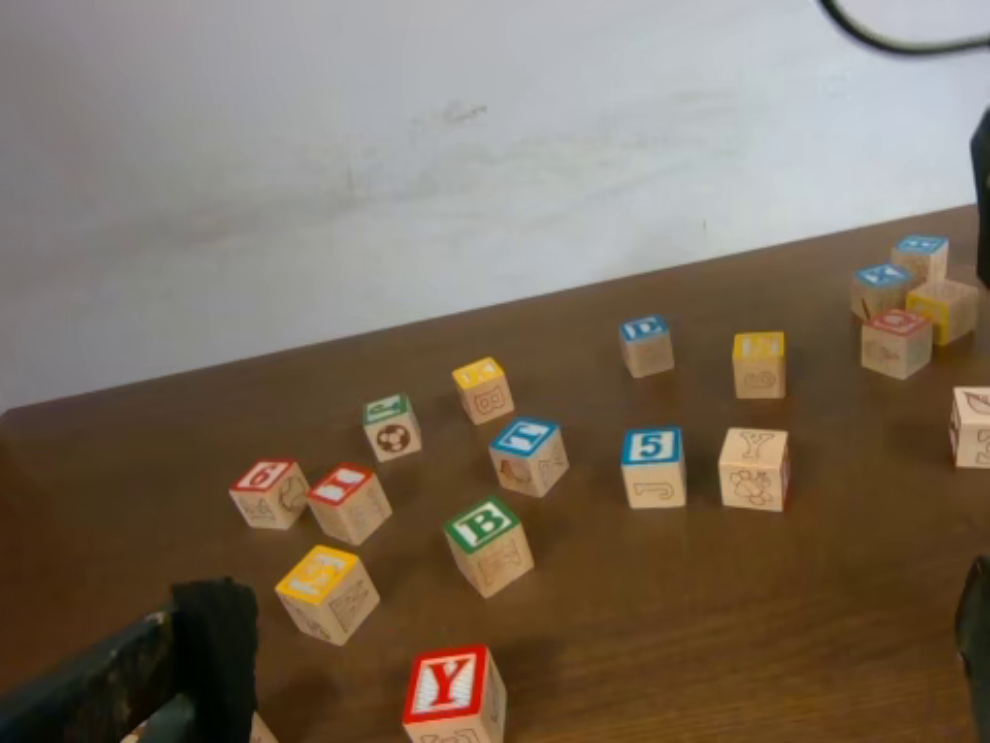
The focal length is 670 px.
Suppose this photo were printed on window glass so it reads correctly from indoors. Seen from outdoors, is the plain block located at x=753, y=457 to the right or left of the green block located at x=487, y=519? left
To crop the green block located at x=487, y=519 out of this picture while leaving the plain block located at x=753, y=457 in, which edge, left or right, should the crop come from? left
